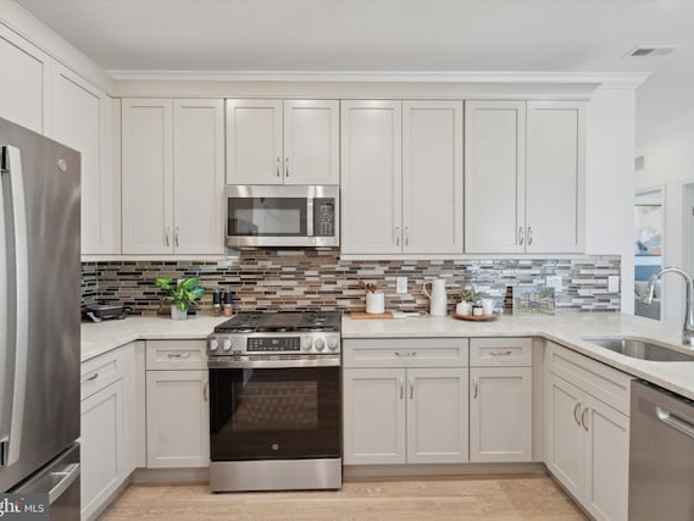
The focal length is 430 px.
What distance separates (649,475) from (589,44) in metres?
2.24

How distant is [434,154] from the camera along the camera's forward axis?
2.86 metres

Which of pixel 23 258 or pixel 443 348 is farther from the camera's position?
pixel 443 348

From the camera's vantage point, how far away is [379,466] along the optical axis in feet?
8.49

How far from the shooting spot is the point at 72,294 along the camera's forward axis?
1.52m

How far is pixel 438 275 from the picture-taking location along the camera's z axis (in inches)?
125

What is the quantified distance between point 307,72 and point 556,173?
1784 millimetres

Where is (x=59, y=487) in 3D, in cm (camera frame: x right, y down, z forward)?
(-97, 77, 148)

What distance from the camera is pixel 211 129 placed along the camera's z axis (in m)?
2.83

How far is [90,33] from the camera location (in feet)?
7.76

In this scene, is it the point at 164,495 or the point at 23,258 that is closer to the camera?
the point at 23,258

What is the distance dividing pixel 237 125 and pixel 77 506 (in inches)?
85.9

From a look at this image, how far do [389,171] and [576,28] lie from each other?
4.20ft

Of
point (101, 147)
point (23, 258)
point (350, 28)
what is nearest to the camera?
point (23, 258)

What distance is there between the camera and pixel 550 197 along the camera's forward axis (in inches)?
113

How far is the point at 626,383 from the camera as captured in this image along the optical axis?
5.75 feet

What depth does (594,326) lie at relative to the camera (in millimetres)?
2620

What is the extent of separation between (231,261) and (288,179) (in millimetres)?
775

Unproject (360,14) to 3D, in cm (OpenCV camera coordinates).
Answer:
(7, -123, 216)

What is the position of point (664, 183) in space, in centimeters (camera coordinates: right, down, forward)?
(325, -79, 435)

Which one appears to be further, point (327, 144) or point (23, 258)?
point (327, 144)

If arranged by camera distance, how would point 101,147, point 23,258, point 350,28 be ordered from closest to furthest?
1. point 23,258
2. point 350,28
3. point 101,147

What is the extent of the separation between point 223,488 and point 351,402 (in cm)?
86
